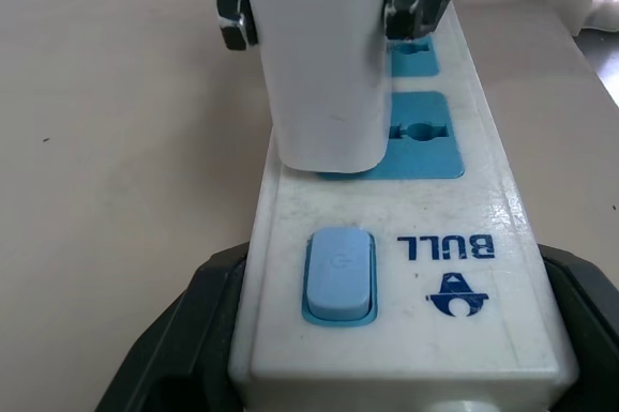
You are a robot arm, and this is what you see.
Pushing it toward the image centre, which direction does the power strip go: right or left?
left

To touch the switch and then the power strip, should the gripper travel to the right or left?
right

